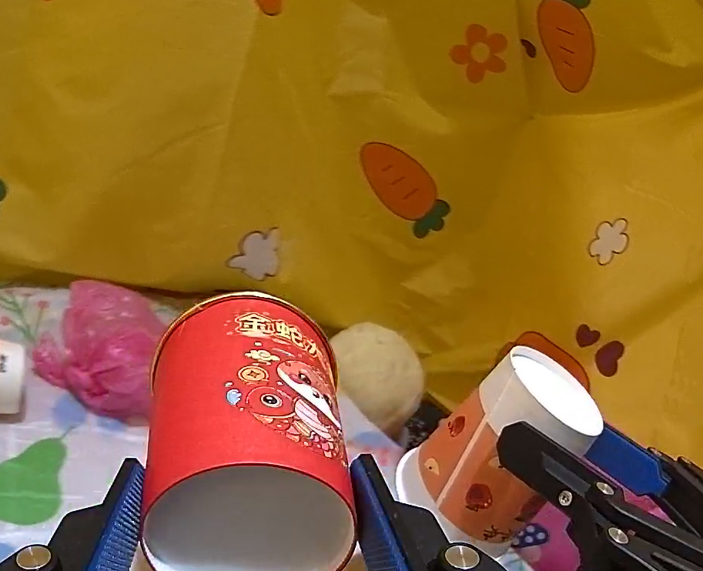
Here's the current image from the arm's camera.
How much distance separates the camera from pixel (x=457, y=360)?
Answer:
72.5 cm.
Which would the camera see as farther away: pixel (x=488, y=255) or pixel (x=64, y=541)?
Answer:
Pixel (x=488, y=255).
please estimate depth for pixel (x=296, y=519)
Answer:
9.4 cm.
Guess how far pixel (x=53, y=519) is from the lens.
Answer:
20.4 cm.
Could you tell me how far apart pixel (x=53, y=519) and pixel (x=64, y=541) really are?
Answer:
20.1 cm.
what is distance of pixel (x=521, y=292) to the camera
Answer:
66.8 cm.
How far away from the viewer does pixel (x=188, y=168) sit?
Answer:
40.0 cm.
